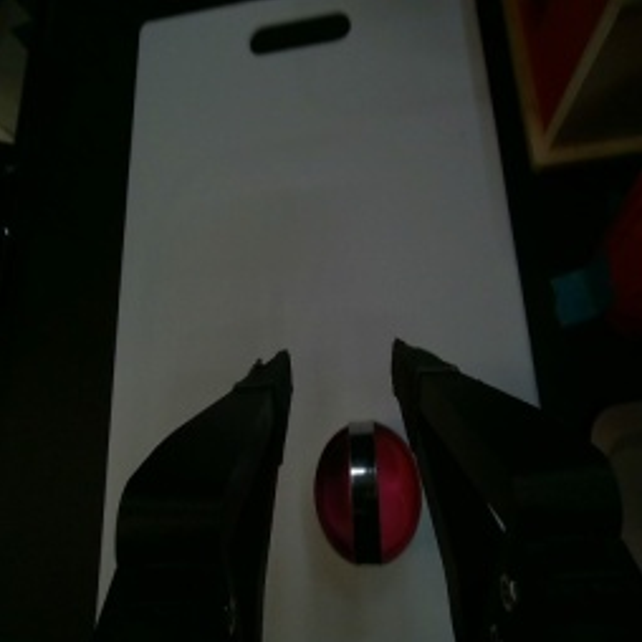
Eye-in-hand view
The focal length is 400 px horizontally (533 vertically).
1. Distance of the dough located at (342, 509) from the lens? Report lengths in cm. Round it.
About 20cm.
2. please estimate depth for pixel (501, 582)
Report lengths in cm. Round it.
That's 8cm.
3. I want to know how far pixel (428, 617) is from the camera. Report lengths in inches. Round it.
8in or so.
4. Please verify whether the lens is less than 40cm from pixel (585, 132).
Yes
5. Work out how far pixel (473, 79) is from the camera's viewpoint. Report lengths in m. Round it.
Maybe 0.29m.
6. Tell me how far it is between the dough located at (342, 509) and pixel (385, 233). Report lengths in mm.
Roughly 140mm.
